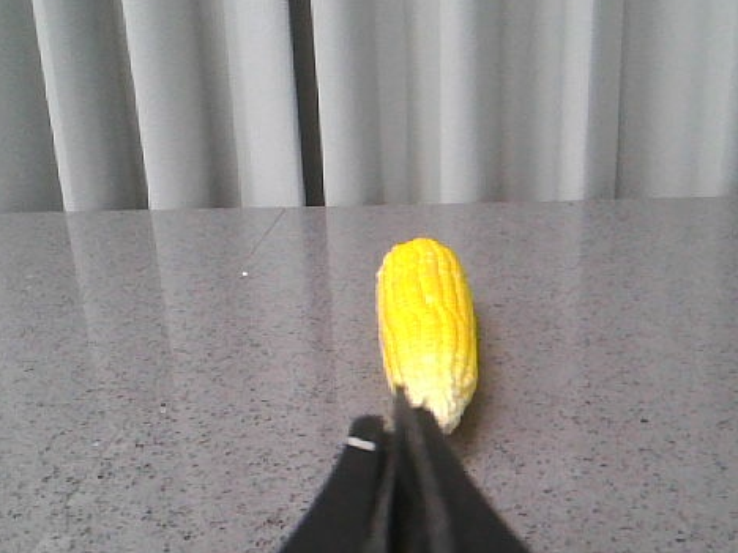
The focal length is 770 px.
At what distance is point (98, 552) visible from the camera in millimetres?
279

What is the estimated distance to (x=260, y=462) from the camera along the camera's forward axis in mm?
328

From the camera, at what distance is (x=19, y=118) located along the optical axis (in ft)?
2.548

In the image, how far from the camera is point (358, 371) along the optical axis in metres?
0.405

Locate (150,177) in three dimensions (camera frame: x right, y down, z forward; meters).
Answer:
(-0.217, -0.099, 0.775)

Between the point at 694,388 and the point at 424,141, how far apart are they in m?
0.426

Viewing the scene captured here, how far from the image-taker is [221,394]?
38.7 cm

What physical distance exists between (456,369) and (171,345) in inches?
7.45

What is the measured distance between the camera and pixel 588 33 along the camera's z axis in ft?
2.223

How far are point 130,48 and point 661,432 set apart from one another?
597 millimetres

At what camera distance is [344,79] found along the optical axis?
720 millimetres

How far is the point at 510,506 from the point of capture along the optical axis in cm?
29.2

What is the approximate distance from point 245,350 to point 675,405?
226mm

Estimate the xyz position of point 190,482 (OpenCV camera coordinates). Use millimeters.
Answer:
(-72, 83, 316)

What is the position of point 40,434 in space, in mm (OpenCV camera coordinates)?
(-149, 71, 359)

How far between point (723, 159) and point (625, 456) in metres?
0.492

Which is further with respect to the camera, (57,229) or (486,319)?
(57,229)

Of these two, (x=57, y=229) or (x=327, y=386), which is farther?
(x=57, y=229)

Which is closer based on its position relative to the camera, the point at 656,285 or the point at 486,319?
the point at 486,319

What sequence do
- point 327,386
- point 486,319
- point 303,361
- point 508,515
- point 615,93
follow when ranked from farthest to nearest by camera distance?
point 615,93
point 486,319
point 303,361
point 327,386
point 508,515

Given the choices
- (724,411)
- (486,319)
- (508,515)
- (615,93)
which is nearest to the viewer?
(508,515)

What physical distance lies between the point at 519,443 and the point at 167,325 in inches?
9.50

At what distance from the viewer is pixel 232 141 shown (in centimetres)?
78.1
